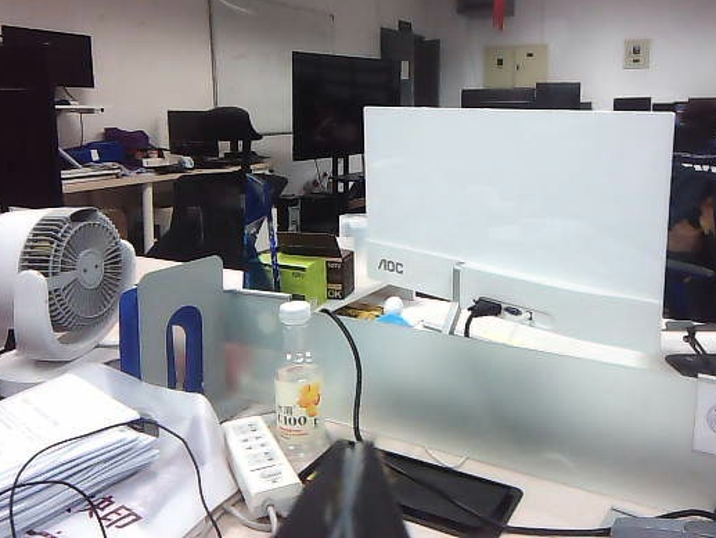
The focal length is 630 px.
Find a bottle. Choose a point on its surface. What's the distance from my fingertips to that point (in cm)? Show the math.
Where the fingertips would meet: pixel (352, 448), depth ≈ 9.6 cm
Bottle: pixel (297, 382), depth ≈ 82.3 cm
Ahead = object depth − fingertip depth = 82.3 − 9.6 = 72.7 cm
Right of the fingertips ≈ -14.0 cm
Down from the fingertips ≈ 19.6 cm
Straight-line distance = √(ahead² + right² + down²) = √(72.7² + (-14.0)² + 19.6²) = 76.6 cm
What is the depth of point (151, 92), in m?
4.593
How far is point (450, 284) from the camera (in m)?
1.031
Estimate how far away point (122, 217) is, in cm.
421.0
